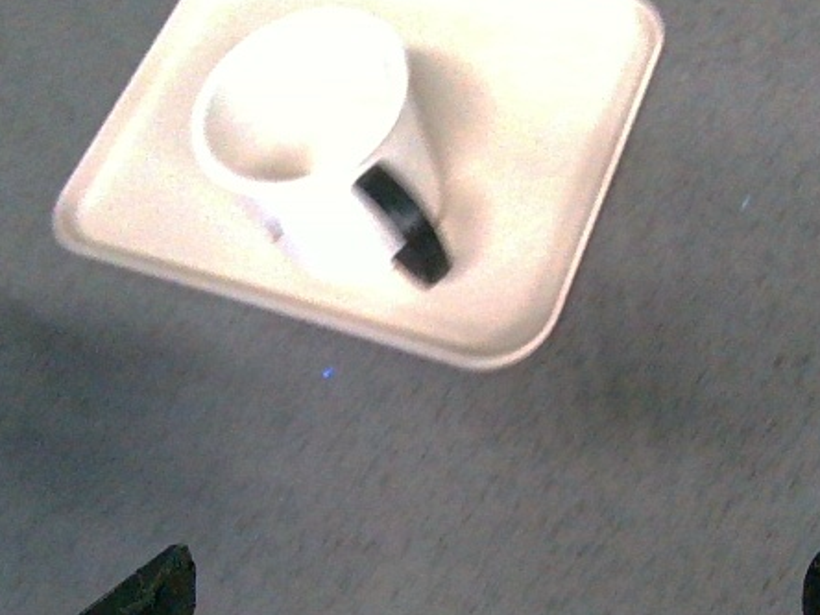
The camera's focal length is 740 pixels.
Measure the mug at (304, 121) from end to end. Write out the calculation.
True span ≈ 11.9 cm
Edges: (278, 20), (346, 279)
Span in the image = √((346 - 278)² + (279 - 20)²) = 268 px
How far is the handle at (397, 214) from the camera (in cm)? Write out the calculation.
True span ≈ 5.7 cm
Edges: (371, 166), (435, 281)
Span in the image = √((435 - 371)² + (281 - 166)²) = 132 px
Depth = focal length · true span / span in the image = 740 · 5.7 / 132 = 32.0 cm
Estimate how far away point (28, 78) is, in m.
0.492
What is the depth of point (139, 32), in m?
0.484
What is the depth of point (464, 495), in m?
0.318
